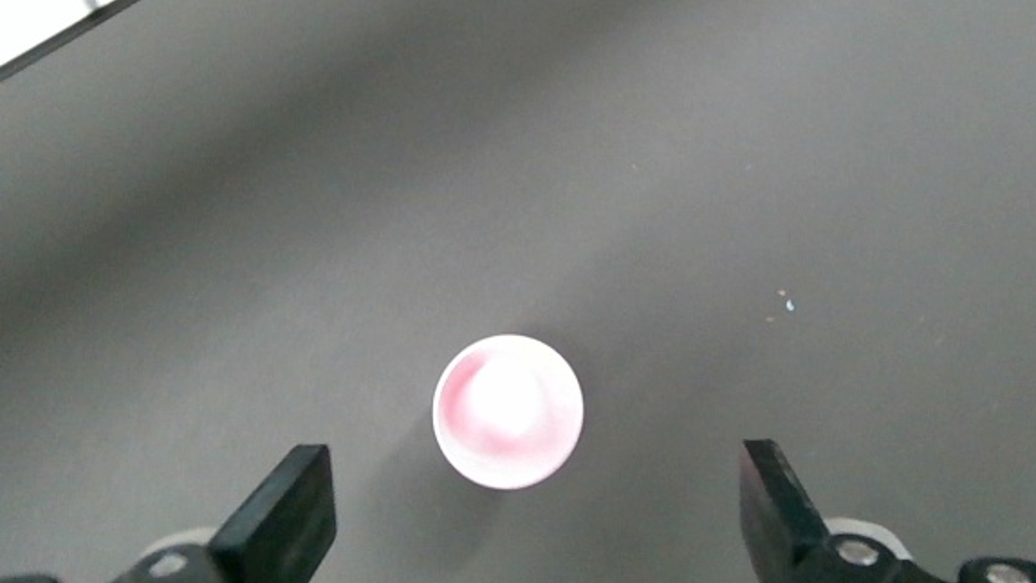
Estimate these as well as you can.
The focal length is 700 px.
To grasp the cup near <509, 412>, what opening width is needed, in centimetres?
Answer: That'd be about 7.6 centimetres.
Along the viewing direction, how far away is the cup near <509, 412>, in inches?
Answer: About 14.2 inches from the camera.
